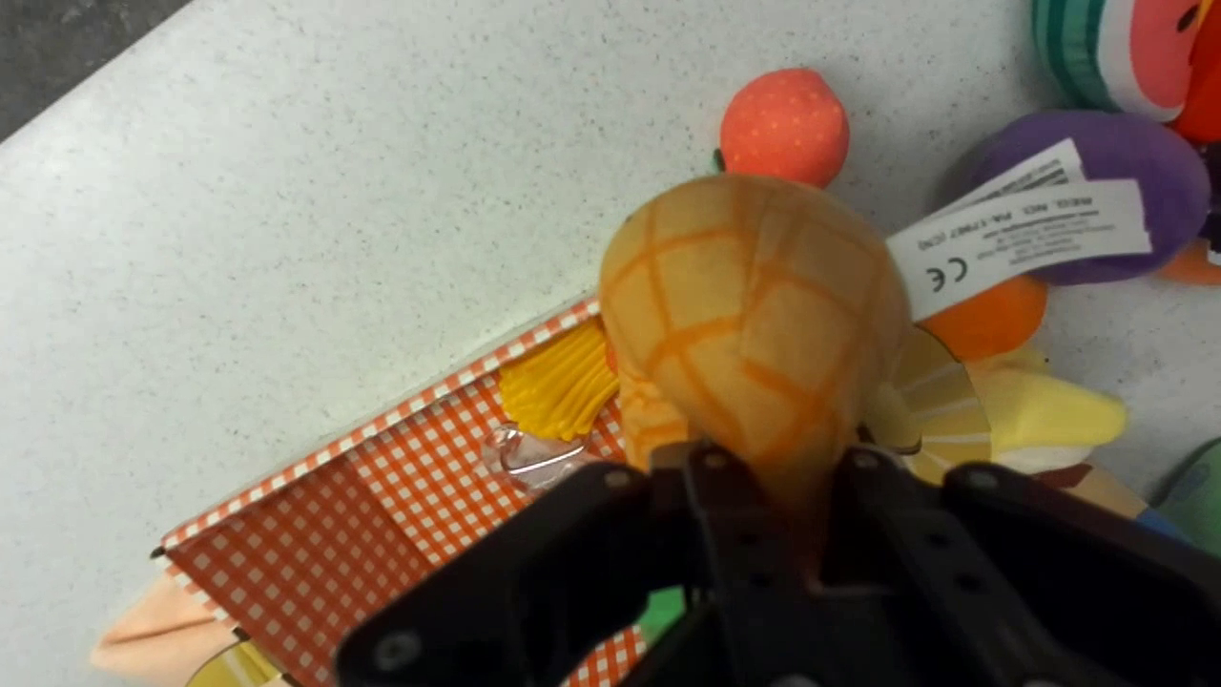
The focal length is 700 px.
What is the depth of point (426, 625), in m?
0.088
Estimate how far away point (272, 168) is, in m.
0.320
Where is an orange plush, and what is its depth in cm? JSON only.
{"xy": [998, 321], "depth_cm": 30.6}
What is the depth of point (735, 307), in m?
0.136
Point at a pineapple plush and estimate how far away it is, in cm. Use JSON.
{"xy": [754, 305], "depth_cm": 13.5}
